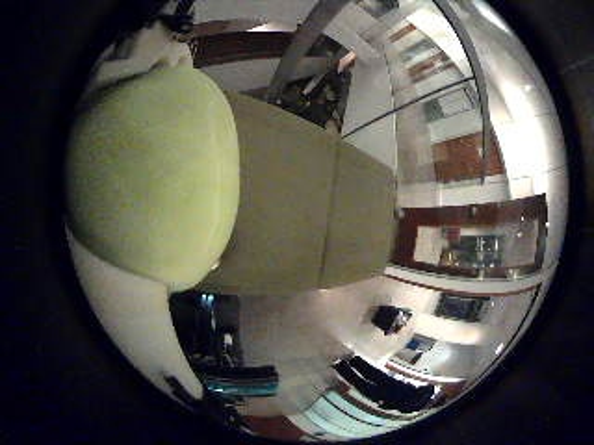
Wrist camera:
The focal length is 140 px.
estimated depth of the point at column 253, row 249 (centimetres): 43.3
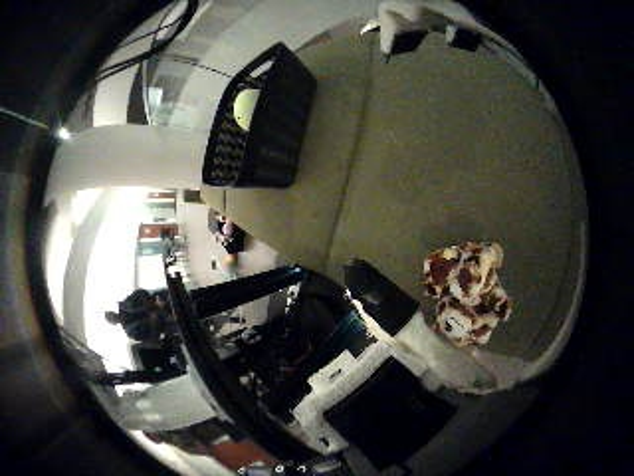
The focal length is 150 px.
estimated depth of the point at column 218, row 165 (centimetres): 41.7
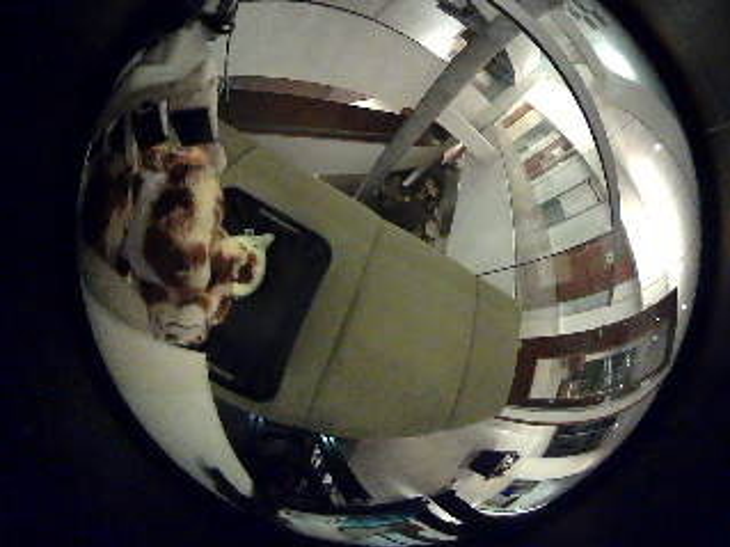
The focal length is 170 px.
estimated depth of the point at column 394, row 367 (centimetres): 52.9
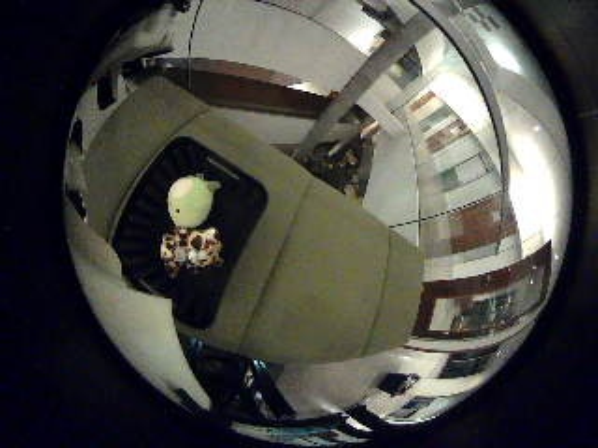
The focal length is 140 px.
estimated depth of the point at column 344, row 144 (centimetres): 594.1
